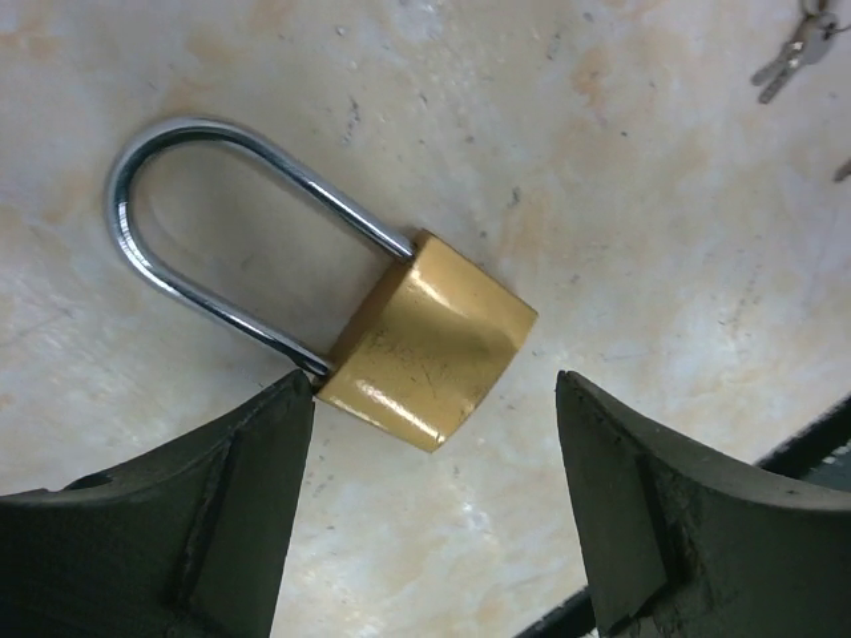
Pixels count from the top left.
the shackle at [178, 132] L/R of the jaws: left
forward gap from the jaw tips along the approach axis to the padlock at [439, 331] (centimeters): 1.0
the padlock at [439, 331] horizontal offset from tool tip (centimeters): right: 0.1
the shackle at [178, 132] approach depth from the jaw tips (centimeters): 3.0
